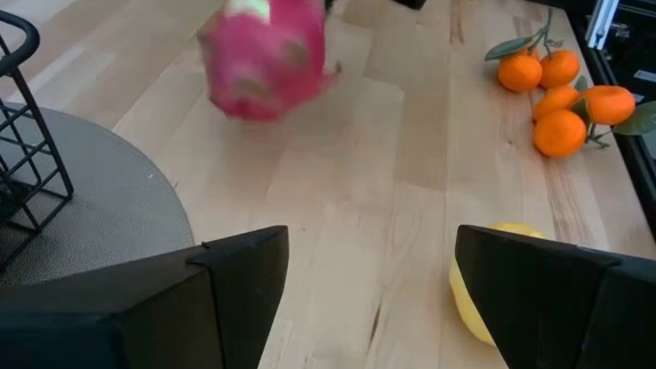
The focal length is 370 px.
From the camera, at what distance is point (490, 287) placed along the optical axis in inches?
3.83

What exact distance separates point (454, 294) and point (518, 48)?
344 millimetres

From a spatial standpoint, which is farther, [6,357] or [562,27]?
[562,27]

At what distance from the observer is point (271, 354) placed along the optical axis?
22.8 centimetres

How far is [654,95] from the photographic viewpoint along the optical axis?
29.32 inches

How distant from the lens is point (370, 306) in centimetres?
25.7

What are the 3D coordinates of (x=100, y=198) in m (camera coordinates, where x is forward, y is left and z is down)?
(0.284, 0.174, 0.010)

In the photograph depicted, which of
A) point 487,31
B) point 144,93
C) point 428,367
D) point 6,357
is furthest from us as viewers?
point 487,31

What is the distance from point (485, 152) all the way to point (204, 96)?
297 mm

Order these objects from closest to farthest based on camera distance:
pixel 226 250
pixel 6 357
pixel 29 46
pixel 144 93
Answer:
pixel 6 357 → pixel 226 250 → pixel 29 46 → pixel 144 93

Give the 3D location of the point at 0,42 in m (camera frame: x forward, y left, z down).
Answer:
(0.212, 0.185, -0.080)

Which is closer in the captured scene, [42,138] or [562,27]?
[42,138]

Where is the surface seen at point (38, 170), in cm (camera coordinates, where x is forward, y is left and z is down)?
(29.2, 22.6, -1.1)

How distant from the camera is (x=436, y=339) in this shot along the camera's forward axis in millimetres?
248

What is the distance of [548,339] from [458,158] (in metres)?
0.314

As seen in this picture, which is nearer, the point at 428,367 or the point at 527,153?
the point at 428,367

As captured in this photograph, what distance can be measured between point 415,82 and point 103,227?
1.183 ft

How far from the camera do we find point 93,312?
0.140 ft

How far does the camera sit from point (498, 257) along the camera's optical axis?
0.311ft

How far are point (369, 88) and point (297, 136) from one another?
0.123m

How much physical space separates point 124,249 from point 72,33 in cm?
30.3

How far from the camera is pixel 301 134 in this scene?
0.363 meters

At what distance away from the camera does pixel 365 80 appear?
439mm
